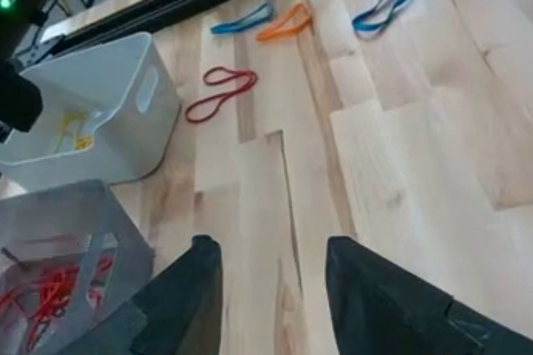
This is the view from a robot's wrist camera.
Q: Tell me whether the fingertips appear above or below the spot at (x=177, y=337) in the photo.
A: above
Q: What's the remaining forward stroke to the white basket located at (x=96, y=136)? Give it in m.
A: 0.330
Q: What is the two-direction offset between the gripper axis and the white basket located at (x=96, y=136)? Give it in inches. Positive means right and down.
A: [-5.1, 2.7]
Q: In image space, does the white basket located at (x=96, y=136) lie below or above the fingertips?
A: above
